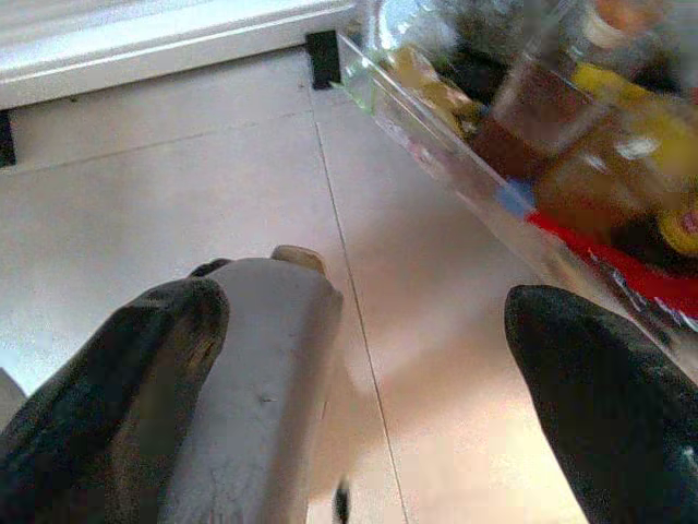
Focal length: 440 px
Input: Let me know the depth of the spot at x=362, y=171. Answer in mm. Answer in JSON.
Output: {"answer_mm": 570}
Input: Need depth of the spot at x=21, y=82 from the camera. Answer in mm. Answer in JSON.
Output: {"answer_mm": 547}
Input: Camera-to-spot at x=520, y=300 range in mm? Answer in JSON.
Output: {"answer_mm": 94}
